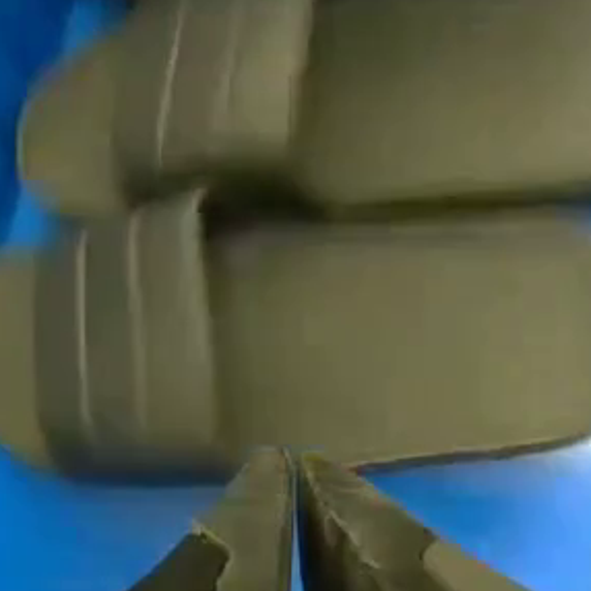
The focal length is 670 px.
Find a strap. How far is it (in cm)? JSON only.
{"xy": [127, 364], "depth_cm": 19.9}
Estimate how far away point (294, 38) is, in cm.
18.5
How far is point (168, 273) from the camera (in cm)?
18.9
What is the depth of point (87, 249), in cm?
20.6
